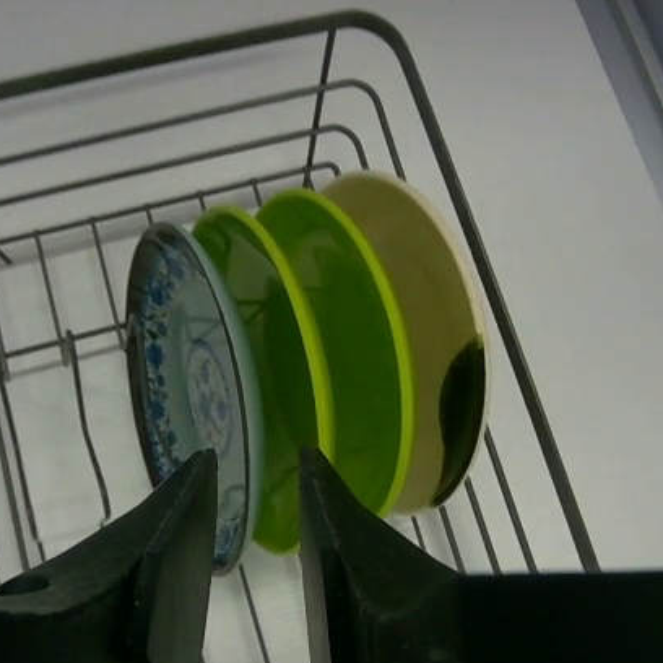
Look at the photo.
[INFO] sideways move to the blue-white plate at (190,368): 3cm left
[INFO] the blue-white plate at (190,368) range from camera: 28cm
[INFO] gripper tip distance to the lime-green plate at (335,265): 10cm
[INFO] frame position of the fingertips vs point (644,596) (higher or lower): higher
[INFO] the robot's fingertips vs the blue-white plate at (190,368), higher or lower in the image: lower
